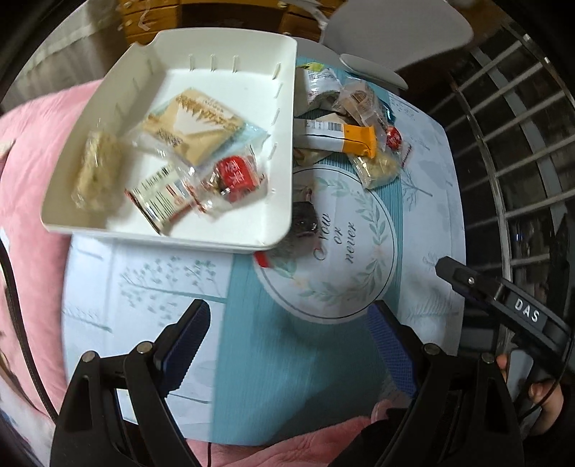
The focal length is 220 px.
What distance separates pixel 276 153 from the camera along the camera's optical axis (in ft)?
0.75

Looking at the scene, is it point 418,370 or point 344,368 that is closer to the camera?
point 418,370

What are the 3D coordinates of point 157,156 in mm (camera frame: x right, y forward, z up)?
(-161, 229, 109)

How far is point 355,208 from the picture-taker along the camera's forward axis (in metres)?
0.28

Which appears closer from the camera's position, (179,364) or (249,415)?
(179,364)

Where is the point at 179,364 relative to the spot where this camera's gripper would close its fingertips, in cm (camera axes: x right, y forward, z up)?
(-4.3, -5.8, -1.4)

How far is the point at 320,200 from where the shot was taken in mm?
269

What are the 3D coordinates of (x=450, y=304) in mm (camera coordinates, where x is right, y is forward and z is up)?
(300, 314, -110)

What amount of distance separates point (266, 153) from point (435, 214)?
0.31m

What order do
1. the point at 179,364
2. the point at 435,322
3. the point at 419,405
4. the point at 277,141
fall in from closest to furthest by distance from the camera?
the point at 419,405, the point at 179,364, the point at 277,141, the point at 435,322

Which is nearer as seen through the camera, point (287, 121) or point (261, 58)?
point (287, 121)

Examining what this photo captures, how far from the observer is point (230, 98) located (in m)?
0.27

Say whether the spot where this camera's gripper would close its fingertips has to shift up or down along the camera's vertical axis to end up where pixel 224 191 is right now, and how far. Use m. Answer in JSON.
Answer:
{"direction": "up", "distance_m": 0.090}

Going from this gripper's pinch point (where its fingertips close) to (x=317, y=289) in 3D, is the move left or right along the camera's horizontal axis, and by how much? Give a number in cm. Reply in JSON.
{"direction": "right", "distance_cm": 3.5}

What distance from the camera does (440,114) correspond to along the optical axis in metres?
0.56

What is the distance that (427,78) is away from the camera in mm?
533

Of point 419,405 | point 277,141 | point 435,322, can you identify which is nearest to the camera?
point 419,405

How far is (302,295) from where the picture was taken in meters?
0.24

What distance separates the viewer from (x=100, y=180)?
0.19 metres

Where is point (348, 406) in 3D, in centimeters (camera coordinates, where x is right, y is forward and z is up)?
(8.4, 23.4, -22.1)

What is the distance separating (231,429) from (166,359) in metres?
0.23

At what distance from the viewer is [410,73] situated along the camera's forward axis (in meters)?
0.55

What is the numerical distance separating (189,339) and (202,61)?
38.7cm

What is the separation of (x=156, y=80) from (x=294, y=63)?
233mm

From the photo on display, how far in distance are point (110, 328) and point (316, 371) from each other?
252mm

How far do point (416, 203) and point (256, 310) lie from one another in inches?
11.87

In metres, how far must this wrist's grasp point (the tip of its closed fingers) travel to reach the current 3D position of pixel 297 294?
0.11
